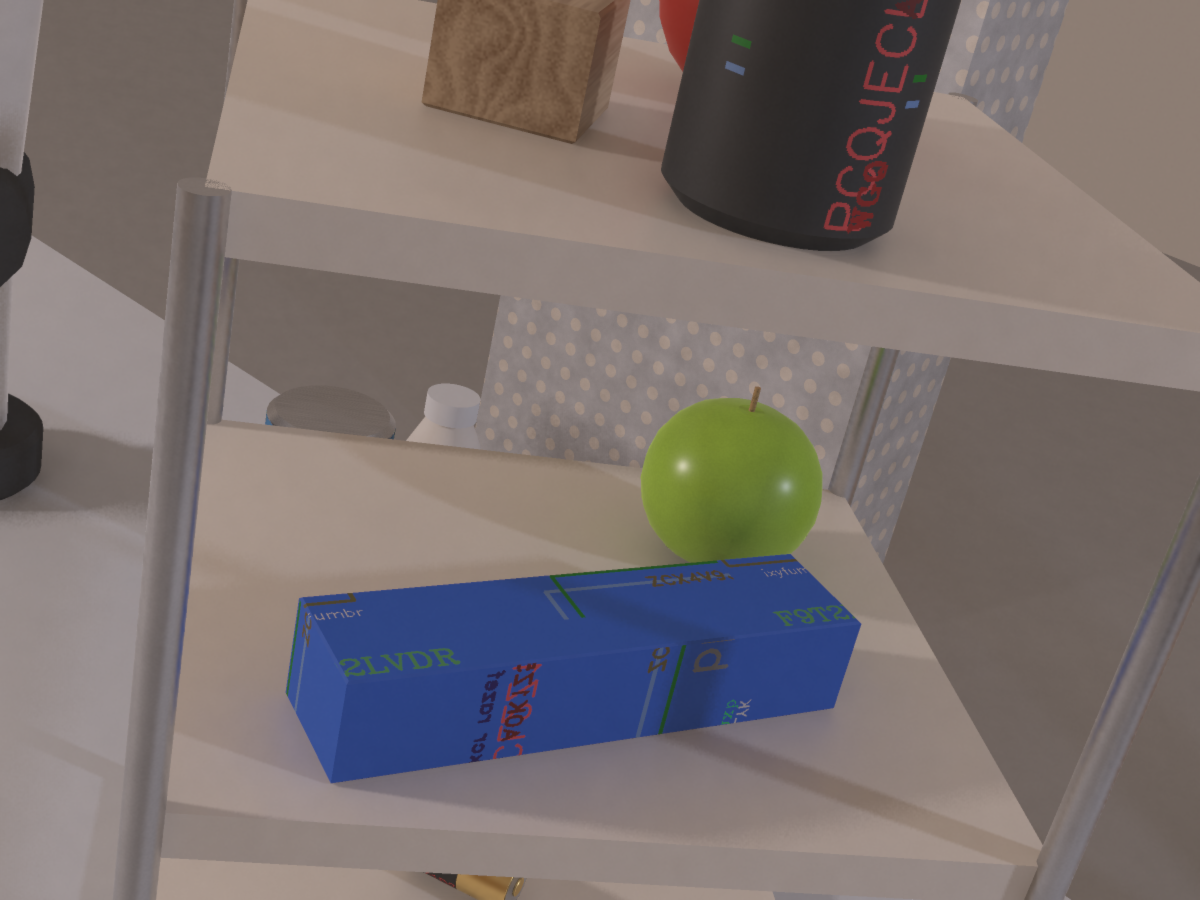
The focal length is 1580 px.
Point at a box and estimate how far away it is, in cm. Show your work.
Location: (560, 661)
Opposite edges: (286, 692), (855, 641)
Apparent size = √((855 − 286)² + (692 − 641)²) = 571 px
Physical size ≈ 19.6 cm
Distance = focal length × physical size / apparent size = 1580 × 19.6 / 571 = 54.2 cm
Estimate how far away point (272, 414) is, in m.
0.896
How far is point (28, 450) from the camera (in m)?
0.960
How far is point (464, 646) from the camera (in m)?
0.490
